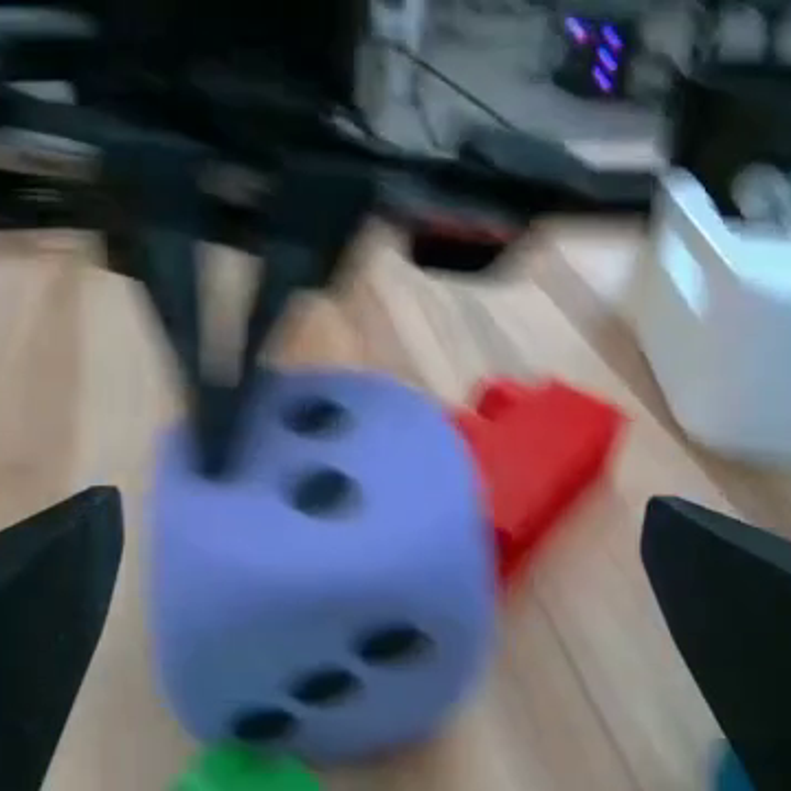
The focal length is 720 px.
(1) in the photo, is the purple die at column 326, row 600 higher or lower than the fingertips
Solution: lower
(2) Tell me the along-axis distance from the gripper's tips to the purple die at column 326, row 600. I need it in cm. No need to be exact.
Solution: approx. 3 centimetres
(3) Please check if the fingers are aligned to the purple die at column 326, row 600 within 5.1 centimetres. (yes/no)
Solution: yes
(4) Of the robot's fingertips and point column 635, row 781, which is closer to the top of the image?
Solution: the robot's fingertips
